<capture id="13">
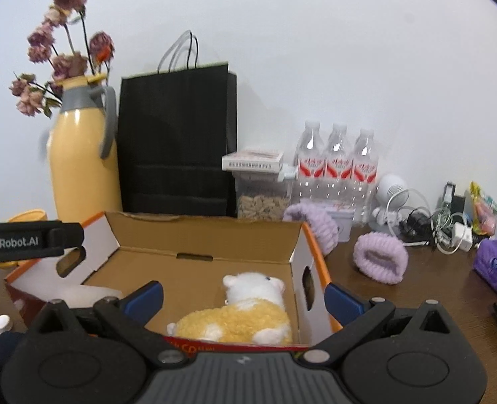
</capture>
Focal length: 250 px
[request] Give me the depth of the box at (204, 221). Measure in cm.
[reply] roughly 35.3 cm
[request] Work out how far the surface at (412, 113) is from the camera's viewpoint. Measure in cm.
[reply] roughly 48.4 cm
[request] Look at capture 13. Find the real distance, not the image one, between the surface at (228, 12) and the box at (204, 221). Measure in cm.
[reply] roughly 49.9 cm
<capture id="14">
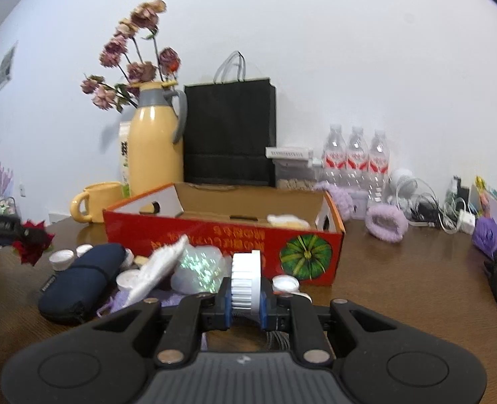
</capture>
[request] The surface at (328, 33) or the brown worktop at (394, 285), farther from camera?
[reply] the surface at (328, 33)
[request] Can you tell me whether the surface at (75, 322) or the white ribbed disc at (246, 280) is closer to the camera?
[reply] the white ribbed disc at (246, 280)
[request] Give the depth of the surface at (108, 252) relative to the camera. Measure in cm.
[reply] roughly 26.6 cm
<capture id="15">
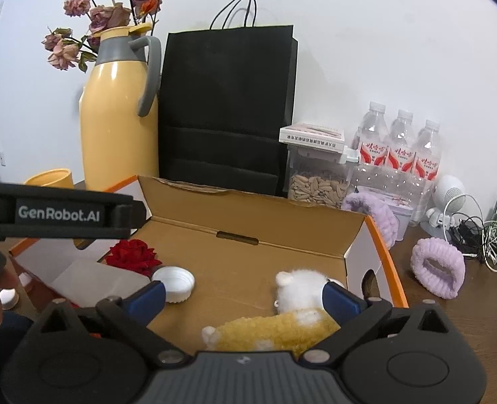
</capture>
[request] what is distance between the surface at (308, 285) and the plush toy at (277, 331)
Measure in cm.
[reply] roughly 6.1 cm
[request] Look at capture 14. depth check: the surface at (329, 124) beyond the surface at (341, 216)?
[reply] yep
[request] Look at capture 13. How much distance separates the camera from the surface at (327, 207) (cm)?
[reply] roughly 45.5 cm
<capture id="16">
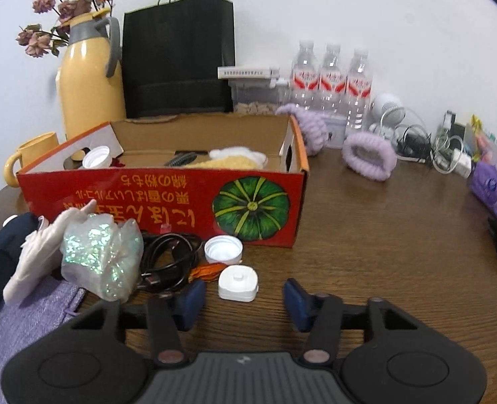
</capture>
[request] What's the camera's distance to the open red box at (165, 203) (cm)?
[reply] roughly 19.3 cm
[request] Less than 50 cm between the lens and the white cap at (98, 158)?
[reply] yep
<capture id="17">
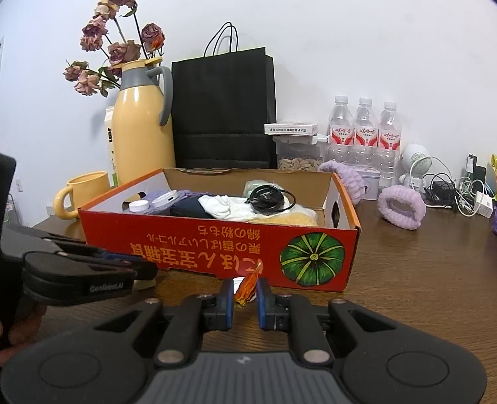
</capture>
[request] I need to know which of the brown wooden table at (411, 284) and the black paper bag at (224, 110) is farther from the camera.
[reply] the black paper bag
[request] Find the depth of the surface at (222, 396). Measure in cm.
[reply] roughly 3.9 cm
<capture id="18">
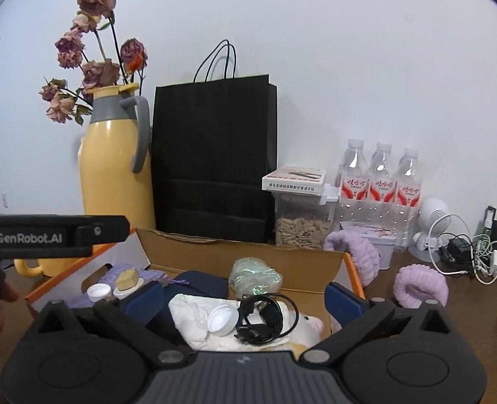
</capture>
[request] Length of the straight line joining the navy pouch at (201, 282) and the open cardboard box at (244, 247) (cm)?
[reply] roughly 7.8 cm
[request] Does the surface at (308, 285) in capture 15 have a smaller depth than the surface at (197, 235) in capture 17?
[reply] yep
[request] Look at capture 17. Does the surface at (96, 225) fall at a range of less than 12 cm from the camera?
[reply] nope
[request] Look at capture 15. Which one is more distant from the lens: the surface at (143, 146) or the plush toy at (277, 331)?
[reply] the surface at (143, 146)
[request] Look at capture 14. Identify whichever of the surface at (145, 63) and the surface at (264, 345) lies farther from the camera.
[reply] the surface at (145, 63)
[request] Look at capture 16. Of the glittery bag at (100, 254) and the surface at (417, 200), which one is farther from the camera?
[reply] the surface at (417, 200)
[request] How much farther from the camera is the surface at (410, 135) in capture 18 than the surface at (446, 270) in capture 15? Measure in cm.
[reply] 19.9 cm
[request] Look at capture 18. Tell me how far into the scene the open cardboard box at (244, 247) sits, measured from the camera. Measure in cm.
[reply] roughly 33.3 cm
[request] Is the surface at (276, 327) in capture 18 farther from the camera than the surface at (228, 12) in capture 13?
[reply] nope
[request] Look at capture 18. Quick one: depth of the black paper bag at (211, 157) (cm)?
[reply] roughly 46.3 cm
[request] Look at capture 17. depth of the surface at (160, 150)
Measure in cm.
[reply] roughly 48.5 cm
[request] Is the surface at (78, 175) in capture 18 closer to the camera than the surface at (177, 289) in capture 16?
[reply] nope
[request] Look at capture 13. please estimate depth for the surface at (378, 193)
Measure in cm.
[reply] roughly 50.5 cm
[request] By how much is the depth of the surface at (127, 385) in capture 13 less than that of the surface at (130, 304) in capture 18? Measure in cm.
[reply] 5.6 cm
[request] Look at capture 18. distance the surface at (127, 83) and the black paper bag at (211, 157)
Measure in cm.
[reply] roughly 20.9 cm
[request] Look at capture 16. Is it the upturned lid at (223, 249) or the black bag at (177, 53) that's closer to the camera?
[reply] the upturned lid
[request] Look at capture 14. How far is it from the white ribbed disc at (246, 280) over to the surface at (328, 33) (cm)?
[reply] roughly 74.6 cm
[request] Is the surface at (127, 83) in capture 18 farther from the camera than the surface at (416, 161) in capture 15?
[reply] nope
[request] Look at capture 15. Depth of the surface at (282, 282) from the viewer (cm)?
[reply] roughly 19.7 cm
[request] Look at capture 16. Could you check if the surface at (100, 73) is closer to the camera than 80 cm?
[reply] yep
